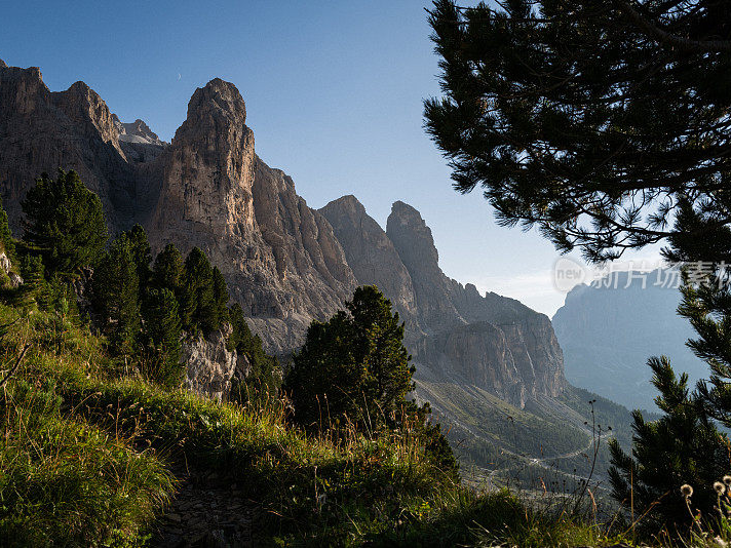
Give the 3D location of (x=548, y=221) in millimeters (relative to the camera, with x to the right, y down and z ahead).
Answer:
(2860, -823, 5588)

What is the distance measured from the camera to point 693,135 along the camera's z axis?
4.60m

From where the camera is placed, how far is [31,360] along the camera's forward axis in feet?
17.7

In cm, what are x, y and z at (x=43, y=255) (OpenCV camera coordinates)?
(-1855, -109, 2117)

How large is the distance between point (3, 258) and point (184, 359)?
18836 millimetres

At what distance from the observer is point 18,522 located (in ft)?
7.54

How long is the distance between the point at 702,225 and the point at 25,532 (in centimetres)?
815

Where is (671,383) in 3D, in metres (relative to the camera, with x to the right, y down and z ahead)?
(5.36, 1.91, 6.23)

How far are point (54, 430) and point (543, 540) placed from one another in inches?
158

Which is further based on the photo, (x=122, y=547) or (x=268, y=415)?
(x=268, y=415)

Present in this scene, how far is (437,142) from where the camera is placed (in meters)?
5.28

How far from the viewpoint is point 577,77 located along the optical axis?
4660mm

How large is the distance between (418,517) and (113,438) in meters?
3.30

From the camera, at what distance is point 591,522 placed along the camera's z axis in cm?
268

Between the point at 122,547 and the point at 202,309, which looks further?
the point at 202,309

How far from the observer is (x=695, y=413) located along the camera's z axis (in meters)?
5.97

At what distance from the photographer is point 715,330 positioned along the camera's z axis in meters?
6.11

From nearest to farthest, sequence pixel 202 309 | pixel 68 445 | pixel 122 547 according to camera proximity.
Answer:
pixel 122 547
pixel 68 445
pixel 202 309

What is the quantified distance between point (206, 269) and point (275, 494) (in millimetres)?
32531

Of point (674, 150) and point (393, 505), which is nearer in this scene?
point (393, 505)

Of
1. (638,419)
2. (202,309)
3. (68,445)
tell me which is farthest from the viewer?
(202,309)

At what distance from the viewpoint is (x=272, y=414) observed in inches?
194

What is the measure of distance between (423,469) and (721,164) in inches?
208
